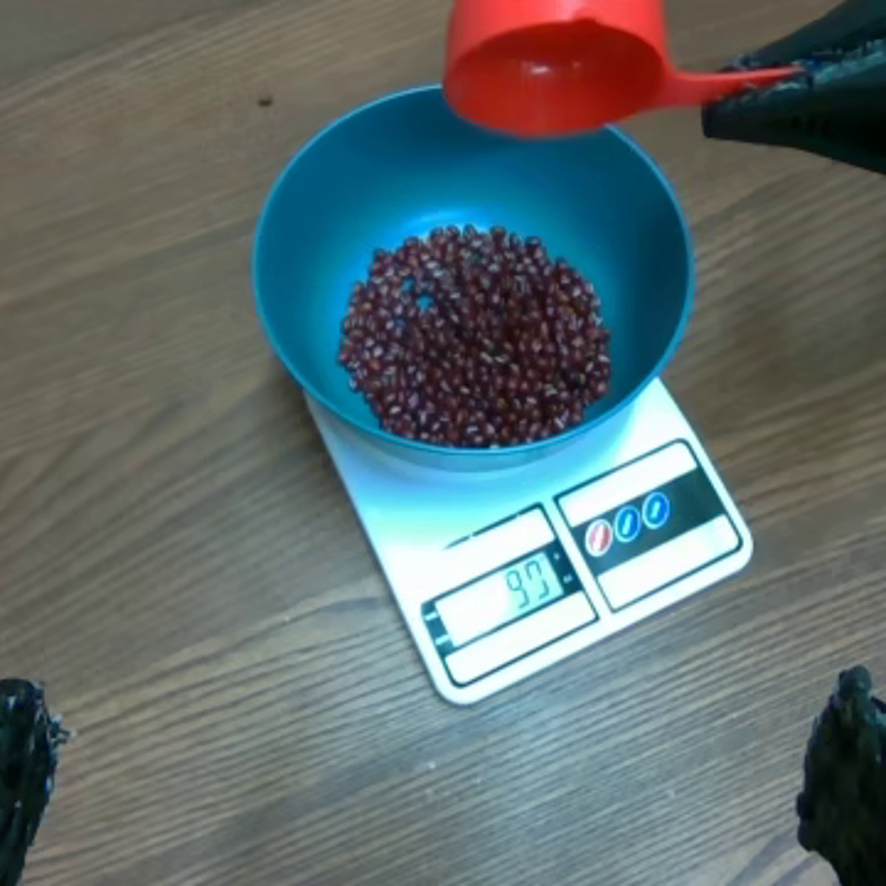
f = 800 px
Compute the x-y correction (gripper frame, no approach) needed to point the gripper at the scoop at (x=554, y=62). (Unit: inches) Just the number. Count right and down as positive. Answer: +1.3, -2.8
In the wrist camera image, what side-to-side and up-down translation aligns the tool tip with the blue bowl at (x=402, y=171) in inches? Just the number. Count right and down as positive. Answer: -0.7, -1.0
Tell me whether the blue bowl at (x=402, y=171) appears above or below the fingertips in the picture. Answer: above
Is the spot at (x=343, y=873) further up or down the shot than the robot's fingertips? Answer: down
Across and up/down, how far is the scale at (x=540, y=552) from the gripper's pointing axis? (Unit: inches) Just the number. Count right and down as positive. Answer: +1.7, +4.7
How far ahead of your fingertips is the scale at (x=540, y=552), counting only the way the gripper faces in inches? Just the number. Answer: 8.5
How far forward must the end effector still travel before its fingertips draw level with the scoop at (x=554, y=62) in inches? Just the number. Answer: 7.3
